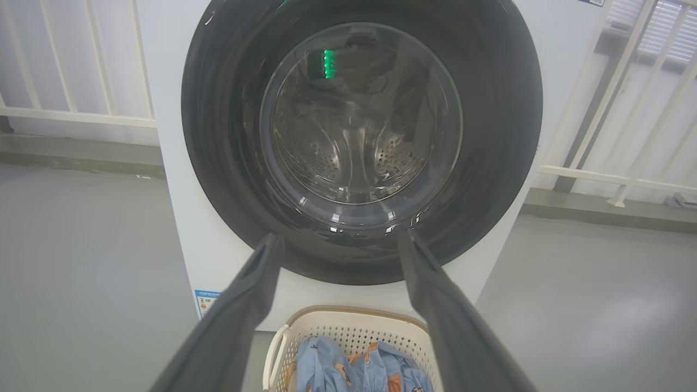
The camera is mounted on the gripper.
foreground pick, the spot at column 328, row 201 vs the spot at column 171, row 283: the spot at column 328, row 201
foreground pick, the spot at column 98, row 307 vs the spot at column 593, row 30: the spot at column 593, row 30
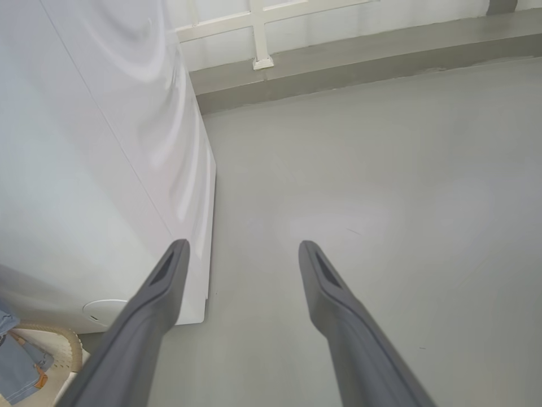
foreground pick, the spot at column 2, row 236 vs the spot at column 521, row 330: the spot at column 2, row 236
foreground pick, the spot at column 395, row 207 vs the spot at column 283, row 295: the spot at column 283, row 295
